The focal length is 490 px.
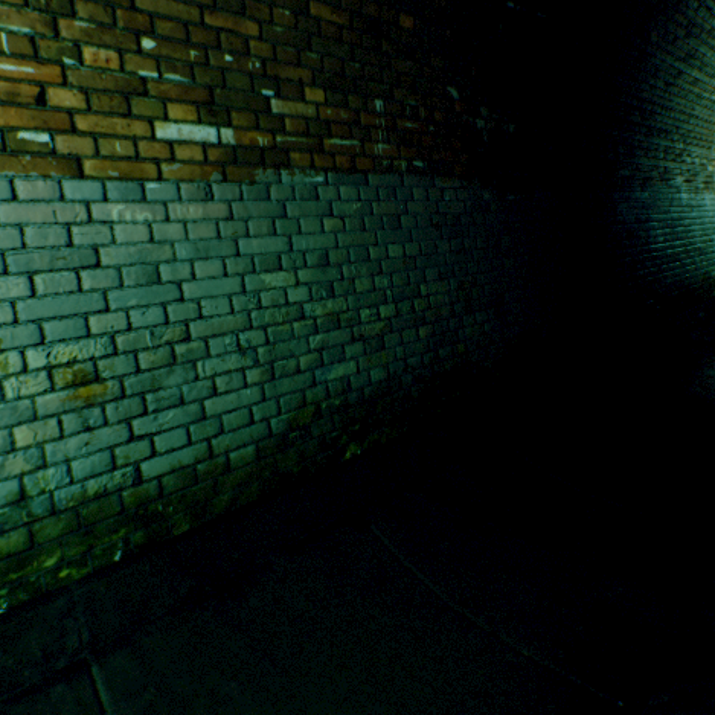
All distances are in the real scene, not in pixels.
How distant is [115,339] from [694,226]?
7.83m

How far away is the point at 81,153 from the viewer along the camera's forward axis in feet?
6.52

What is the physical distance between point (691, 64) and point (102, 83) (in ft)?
23.7

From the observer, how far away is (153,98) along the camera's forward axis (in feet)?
7.03

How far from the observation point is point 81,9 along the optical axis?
1934 mm

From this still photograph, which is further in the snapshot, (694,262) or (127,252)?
(694,262)

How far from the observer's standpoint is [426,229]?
10.7 feet

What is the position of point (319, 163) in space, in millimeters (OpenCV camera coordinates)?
(-217, -1120, 2715)

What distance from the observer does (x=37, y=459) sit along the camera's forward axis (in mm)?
1938

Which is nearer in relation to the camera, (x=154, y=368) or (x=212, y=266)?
(x=154, y=368)

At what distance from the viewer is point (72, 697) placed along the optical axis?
5.88ft

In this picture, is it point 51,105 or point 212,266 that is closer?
point 51,105

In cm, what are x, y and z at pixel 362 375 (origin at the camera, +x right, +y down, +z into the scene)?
(3, 9, 292)

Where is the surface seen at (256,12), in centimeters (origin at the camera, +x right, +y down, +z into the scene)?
(-52, -179, 239)

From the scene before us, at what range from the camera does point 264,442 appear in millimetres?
2524

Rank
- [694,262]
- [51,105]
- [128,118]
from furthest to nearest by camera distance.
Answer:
[694,262], [128,118], [51,105]

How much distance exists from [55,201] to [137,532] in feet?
4.58

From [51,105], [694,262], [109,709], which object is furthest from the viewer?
[694,262]

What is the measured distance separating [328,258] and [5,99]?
1.56 metres

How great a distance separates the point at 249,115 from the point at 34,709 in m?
2.54

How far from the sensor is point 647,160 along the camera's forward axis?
5.73 meters

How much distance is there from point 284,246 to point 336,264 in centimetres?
35

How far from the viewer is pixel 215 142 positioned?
2.33 m
